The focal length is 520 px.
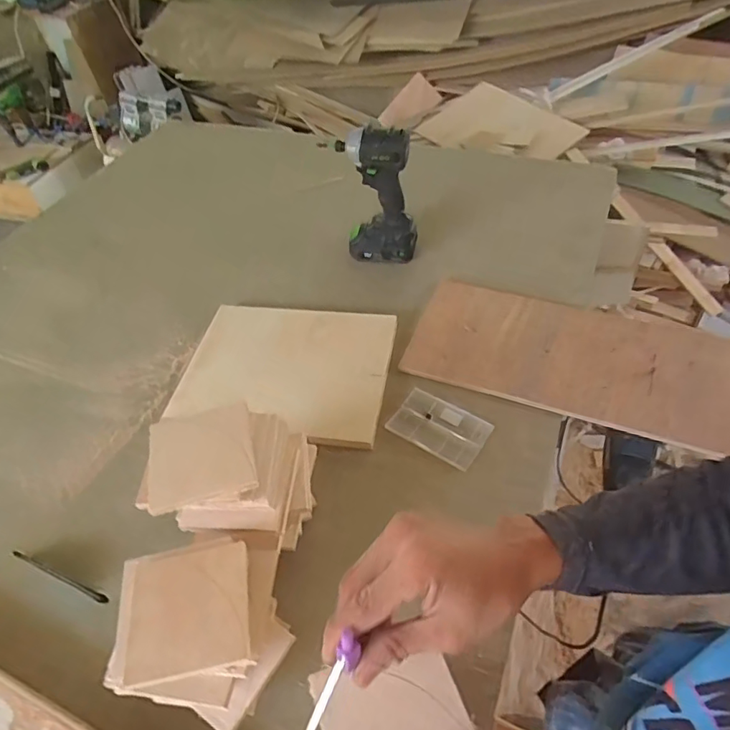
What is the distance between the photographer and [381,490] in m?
0.664

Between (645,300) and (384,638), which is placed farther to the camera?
(645,300)

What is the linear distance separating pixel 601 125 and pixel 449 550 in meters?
1.815

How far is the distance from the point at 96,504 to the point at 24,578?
0.109 metres

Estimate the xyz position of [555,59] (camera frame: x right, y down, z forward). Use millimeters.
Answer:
(793, -1271, 2159)

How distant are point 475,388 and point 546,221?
63.9 cm

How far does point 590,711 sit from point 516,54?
2444mm

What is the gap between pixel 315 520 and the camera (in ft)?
2.130

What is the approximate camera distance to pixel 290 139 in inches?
49.89

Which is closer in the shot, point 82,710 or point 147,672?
point 147,672

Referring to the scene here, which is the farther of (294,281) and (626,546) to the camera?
(294,281)

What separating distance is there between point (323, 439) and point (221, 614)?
0.307 meters

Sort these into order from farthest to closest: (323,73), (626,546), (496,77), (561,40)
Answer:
(323,73), (496,77), (561,40), (626,546)

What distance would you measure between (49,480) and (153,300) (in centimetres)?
36.8

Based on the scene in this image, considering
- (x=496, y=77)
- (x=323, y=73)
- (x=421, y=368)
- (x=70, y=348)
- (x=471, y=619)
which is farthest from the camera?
(x=323, y=73)

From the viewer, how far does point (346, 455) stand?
0.704 metres

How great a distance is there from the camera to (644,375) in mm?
743

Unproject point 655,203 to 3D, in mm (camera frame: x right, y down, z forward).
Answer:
(893, -498, 1596)

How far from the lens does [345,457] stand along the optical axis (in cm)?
70.2

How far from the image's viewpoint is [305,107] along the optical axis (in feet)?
8.615

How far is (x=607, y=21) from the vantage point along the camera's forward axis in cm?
201.2

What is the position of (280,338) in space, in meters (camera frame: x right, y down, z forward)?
(-0.134, -0.041, 0.815)

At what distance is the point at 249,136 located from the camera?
4.264 feet
